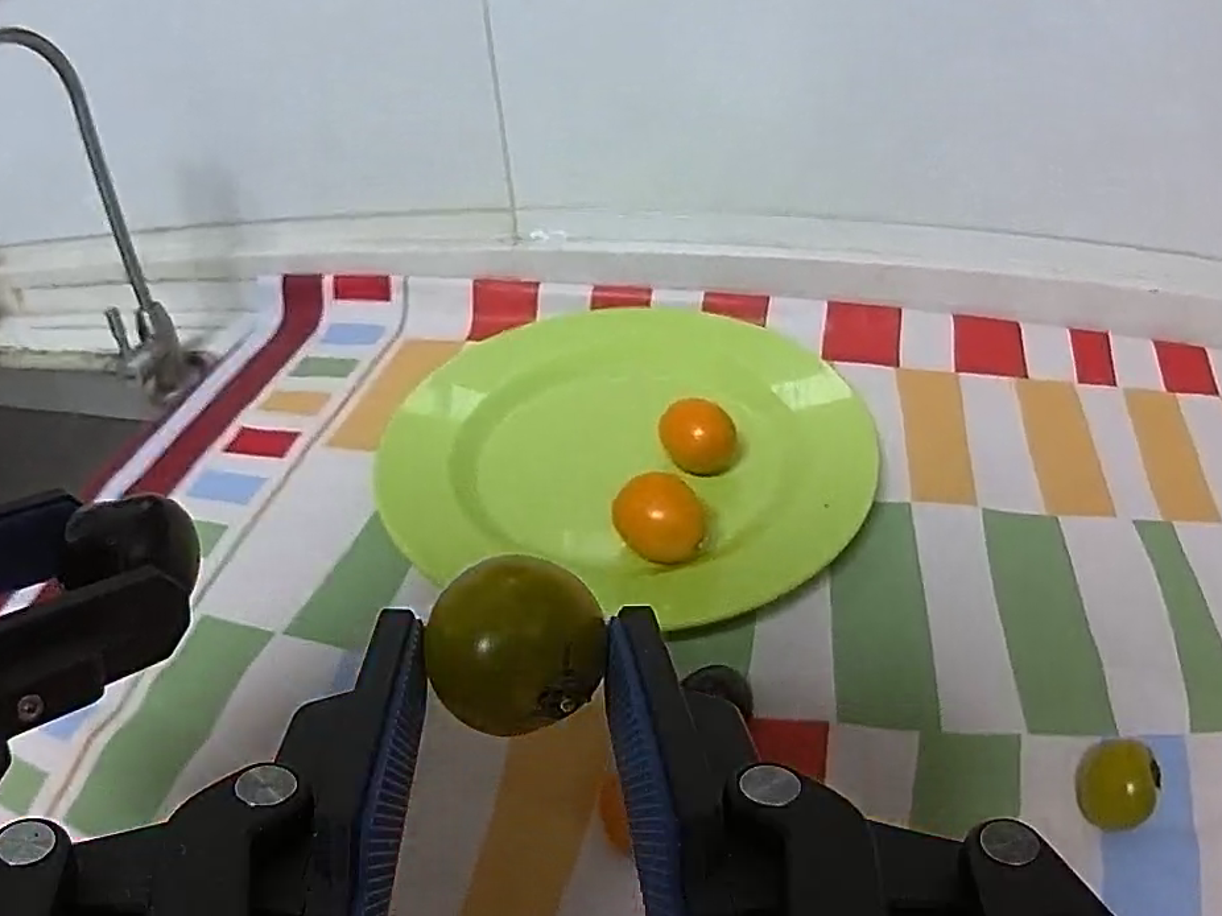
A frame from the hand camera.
If a detector's box for the green tomato-like fruit at (1114,778) landed squarely on the green-yellow fruit at (514,640), is the box displaced to the left or right of where it belongs?
=> left
If the items were listed from top to bottom as they appear in the image, would the green tomato-like fruit at (1114,778) come before the green-yellow fruit at (514,640)?
=> no
Which way should a virtual pan shift the view, left or right, so that the green tomato-like fruit at (1114,778) drifts toward the edge?
=> left
